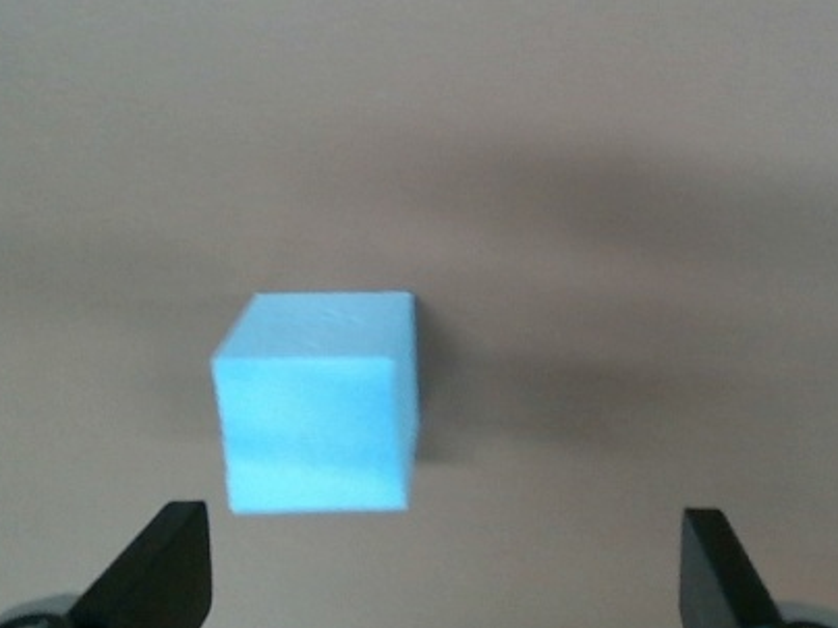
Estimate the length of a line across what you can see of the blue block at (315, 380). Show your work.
Real span ≈ 8.2 cm
Edges: (314, 292), (318, 512)
Span in pixels = √((318 - 314)² + (512 - 292)²) = 220 px
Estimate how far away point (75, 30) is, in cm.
28.5
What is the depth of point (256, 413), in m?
0.269
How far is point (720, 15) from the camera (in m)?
0.292
